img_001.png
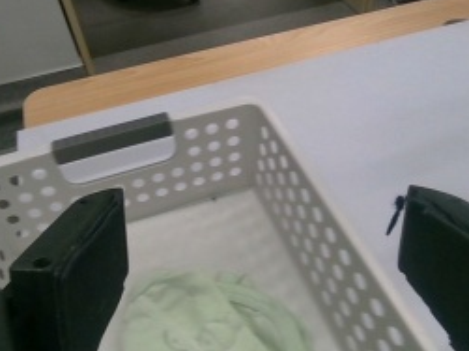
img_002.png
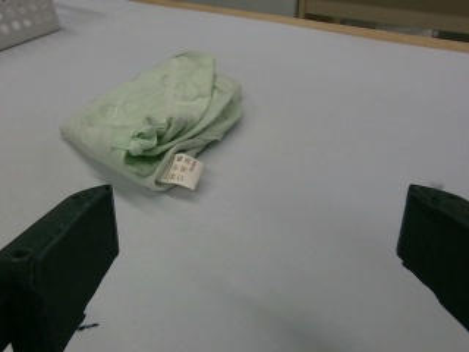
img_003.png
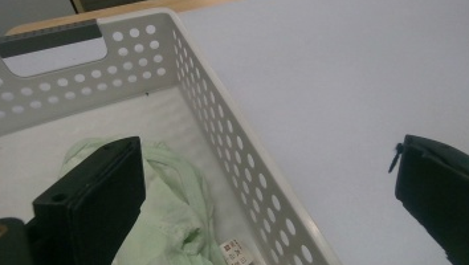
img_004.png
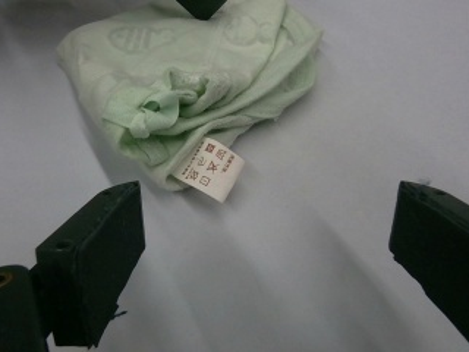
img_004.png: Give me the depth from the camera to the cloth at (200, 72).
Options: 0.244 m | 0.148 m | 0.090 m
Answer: 0.148 m
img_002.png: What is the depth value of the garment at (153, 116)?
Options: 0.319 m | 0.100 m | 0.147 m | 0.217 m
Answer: 0.217 m
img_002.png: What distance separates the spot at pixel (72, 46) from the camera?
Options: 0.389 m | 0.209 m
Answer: 0.389 m
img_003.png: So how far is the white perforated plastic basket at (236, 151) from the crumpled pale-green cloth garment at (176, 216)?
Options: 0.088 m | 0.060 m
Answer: 0.060 m
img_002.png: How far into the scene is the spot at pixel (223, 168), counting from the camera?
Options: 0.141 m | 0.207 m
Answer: 0.207 m
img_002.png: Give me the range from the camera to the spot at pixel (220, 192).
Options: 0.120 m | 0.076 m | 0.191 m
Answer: 0.191 m
